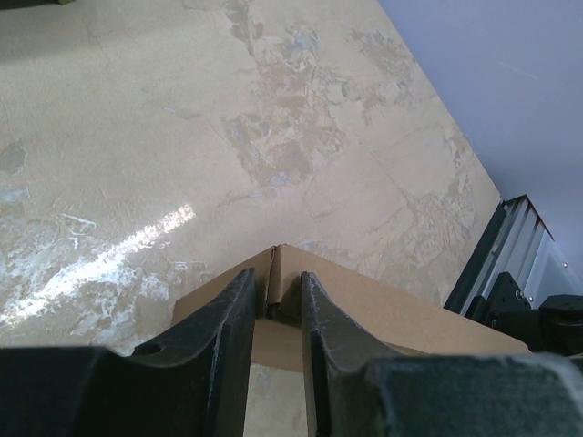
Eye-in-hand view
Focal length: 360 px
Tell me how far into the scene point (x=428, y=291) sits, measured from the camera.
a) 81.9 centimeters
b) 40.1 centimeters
b)
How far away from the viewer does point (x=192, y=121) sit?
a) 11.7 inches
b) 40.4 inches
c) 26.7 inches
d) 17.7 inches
a)
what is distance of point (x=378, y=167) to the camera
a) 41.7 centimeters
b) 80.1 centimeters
a)
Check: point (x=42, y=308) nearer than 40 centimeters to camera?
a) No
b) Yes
b)
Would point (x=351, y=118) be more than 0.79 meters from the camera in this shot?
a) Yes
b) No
b)
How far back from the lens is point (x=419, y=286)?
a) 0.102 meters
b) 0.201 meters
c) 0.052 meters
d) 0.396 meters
d)
